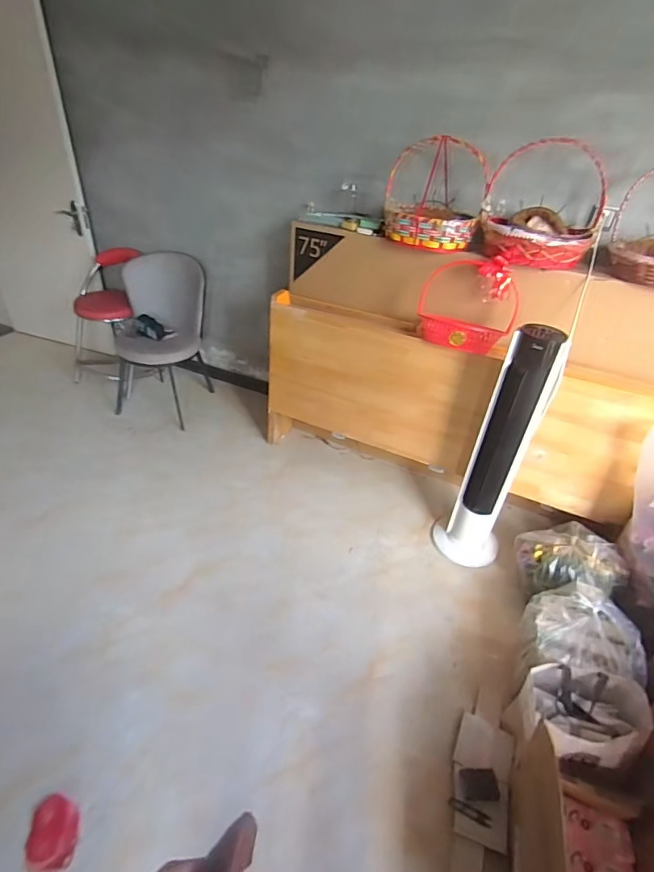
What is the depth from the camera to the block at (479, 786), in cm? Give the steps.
Edges: (458, 785), (498, 785)
True size parallel to the image plane ≈ 11.7 cm
Size in the image = 498 − 458 = 40 px
Focal length ≈ 450 px
Depth = focal length × true size ÷ size in the image = 450 × 11.7 ÷ 40 = 131.6 cm
